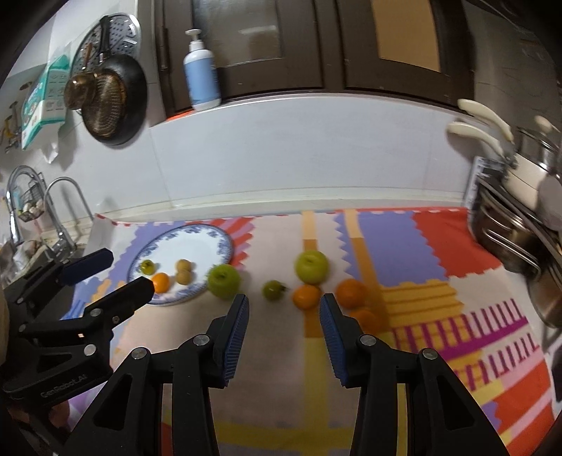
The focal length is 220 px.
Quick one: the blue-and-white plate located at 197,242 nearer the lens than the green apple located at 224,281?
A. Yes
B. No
B.
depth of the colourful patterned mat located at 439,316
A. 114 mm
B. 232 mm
B.
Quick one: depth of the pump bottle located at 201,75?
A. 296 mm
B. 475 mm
A.
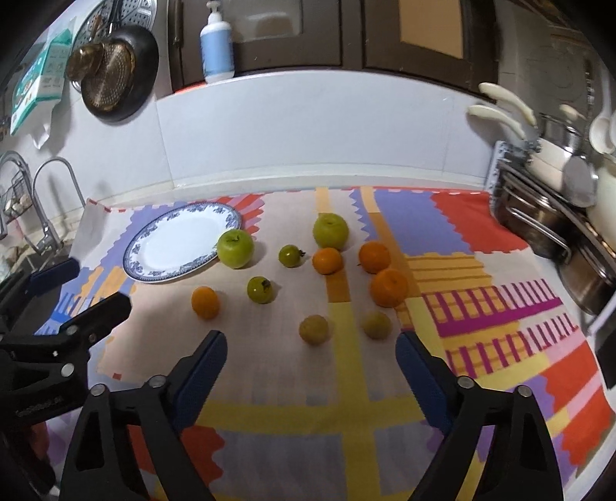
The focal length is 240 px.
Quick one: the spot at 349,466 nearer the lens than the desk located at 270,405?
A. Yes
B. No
A.
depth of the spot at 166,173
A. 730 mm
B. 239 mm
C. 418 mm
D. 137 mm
C.
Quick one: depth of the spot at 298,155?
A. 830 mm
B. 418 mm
B.
